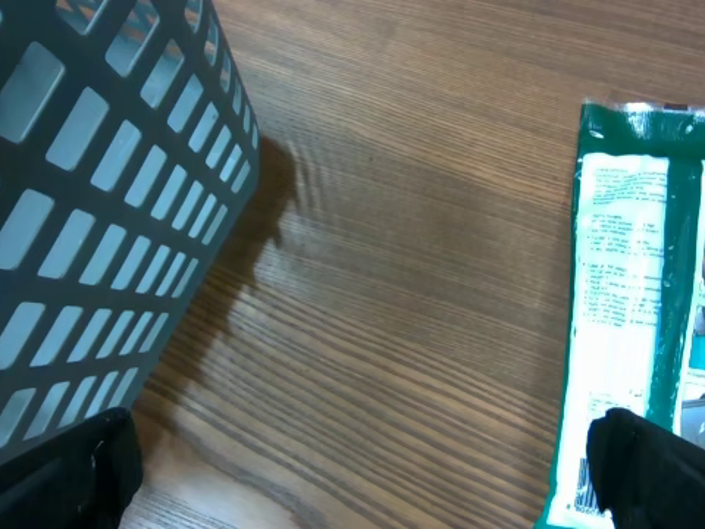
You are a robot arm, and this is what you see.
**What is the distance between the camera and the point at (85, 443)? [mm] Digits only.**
80

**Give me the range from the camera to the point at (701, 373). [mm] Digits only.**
274

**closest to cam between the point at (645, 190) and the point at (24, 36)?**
point at (24, 36)

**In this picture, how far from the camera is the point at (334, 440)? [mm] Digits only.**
310

